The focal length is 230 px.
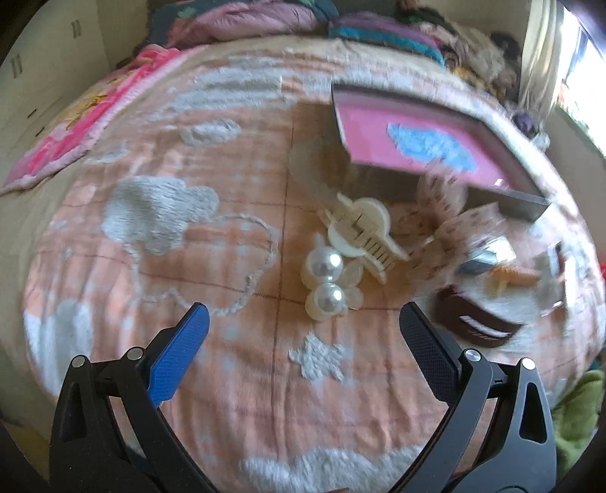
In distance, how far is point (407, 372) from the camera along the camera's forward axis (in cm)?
12.7

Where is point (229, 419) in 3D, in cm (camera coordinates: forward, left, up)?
(10.9, 4.6, -11.1)

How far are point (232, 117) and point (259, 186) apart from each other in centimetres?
15.1

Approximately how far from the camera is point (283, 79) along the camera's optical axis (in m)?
0.360

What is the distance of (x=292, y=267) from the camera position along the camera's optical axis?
164mm

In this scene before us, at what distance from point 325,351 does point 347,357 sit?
15 mm

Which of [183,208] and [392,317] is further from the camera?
[183,208]

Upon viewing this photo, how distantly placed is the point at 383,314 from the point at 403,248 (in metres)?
0.052

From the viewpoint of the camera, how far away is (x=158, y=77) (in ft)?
1.549

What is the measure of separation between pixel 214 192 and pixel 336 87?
0.836 feet

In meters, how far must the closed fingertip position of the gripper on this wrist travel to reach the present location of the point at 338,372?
0.053

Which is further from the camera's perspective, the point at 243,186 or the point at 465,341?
the point at 243,186

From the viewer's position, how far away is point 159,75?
480mm

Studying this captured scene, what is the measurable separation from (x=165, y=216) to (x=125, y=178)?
0.110 metres

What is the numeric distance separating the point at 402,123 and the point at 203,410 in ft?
1.319

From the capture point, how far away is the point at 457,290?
139 millimetres

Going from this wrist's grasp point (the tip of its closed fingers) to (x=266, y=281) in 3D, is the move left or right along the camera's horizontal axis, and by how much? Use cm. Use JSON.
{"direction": "left", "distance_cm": 2.4}

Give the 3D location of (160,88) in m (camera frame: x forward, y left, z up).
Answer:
(0.403, 0.351, 0.377)

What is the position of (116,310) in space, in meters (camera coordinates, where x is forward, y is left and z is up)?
(0.136, 0.149, -0.056)

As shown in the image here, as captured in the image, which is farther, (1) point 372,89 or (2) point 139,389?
(1) point 372,89

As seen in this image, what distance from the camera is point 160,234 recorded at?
0.173 m

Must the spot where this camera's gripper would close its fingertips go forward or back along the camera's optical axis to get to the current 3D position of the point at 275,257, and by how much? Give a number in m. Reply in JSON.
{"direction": "forward", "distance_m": 0.036}

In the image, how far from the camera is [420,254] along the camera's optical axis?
153mm

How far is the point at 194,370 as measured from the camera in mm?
123

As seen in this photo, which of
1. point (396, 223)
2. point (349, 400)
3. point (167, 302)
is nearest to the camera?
point (349, 400)

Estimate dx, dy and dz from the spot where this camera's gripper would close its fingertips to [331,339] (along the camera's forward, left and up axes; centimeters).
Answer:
(0.9, -1.9, -2.8)

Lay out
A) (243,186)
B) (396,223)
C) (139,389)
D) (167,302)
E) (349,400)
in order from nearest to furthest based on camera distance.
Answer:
(139,389) → (349,400) → (167,302) → (396,223) → (243,186)
